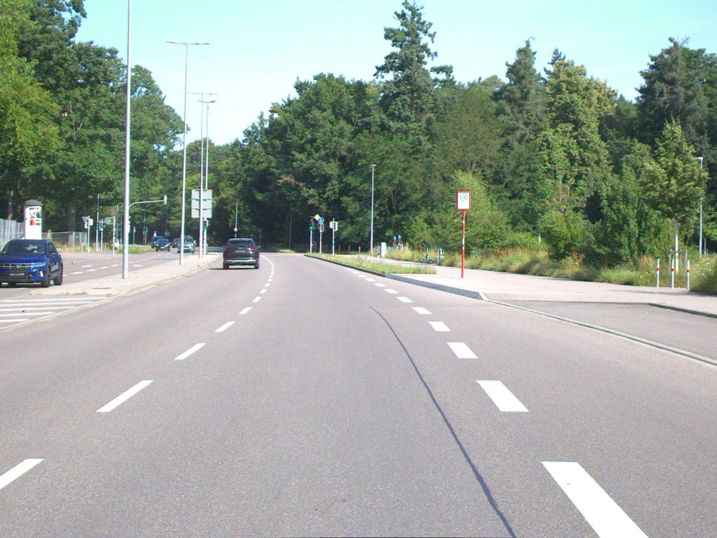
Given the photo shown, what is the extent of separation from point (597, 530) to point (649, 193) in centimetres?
5407

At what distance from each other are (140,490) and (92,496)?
1.13 ft

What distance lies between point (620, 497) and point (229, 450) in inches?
123

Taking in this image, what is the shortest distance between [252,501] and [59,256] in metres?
42.0

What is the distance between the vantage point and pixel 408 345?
2084 cm

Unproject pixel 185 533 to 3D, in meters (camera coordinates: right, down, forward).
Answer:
(-0.88, 1.34, 7.89)

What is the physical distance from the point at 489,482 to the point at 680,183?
46.7 metres

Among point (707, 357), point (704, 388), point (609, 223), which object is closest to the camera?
point (704, 388)

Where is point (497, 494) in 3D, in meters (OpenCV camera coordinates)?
(0.82, 1.33, 9.11)

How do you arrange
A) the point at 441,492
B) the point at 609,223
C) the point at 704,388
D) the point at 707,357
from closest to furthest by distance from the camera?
the point at 441,492
the point at 704,388
the point at 707,357
the point at 609,223

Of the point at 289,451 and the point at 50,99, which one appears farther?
the point at 50,99

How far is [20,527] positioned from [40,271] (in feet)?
139

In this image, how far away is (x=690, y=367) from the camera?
59.1 feet

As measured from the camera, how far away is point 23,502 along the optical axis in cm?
879

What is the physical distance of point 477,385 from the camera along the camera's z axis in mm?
15457

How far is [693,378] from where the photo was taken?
1677 centimetres

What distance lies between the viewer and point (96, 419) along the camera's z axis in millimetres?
12664

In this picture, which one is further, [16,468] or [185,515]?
[16,468]

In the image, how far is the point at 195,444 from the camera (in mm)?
11221

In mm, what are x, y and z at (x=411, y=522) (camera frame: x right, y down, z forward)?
(283, 1346, 8224)

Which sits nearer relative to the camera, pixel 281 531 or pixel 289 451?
pixel 281 531

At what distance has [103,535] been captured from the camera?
7.83 metres

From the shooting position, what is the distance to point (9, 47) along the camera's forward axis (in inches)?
2338
